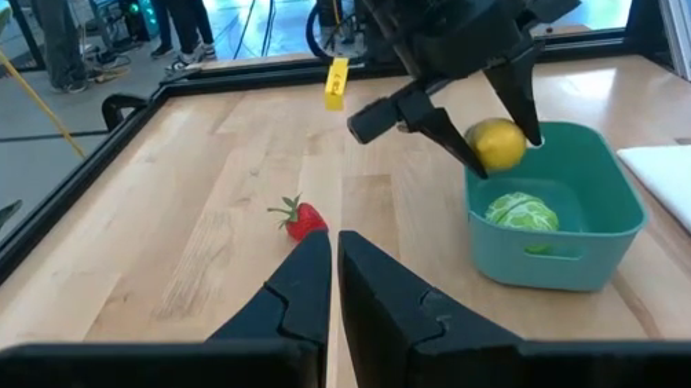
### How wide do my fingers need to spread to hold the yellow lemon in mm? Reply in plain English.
Around 36 millimetres, I'd say.

